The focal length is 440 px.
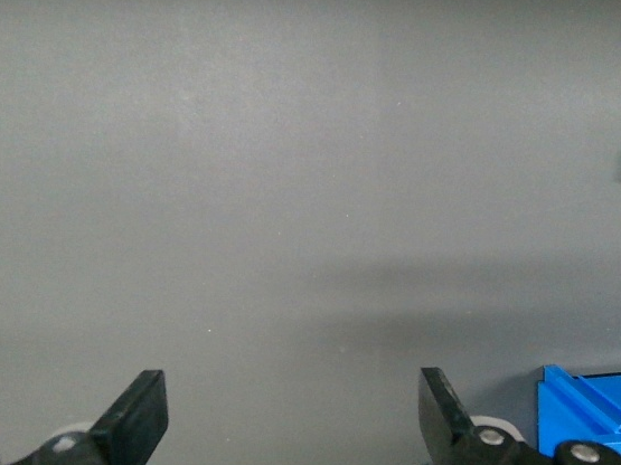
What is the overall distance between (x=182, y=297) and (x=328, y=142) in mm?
249

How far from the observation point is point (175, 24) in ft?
1.531

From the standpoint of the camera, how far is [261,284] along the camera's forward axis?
1.680ft

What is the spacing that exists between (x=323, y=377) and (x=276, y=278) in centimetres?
13.6

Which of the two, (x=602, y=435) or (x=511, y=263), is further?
(x=511, y=263)

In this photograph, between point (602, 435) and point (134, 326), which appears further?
point (134, 326)

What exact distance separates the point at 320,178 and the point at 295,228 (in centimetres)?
6.4

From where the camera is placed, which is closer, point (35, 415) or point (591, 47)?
point (591, 47)

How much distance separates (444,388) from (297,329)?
40.1 cm

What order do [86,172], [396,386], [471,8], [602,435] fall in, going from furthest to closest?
[396,386] > [86,172] > [471,8] > [602,435]

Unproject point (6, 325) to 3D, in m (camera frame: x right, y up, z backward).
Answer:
(-0.365, -0.112, -0.523)

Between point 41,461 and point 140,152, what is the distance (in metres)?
0.433

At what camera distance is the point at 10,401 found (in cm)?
53.9

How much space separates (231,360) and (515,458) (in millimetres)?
465

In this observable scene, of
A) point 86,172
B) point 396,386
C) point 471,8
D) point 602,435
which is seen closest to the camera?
point 602,435

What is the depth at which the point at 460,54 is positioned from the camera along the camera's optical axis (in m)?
0.468

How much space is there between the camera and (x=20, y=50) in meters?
0.473

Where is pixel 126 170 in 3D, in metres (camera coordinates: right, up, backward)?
(-0.207, 0.070, -0.492)

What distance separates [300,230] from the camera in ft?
1.645

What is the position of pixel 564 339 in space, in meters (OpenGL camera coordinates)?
(0.309, -0.130, -0.516)

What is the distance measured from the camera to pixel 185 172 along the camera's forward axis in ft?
1.615

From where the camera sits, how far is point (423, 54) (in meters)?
0.468

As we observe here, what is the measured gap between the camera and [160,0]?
463 mm
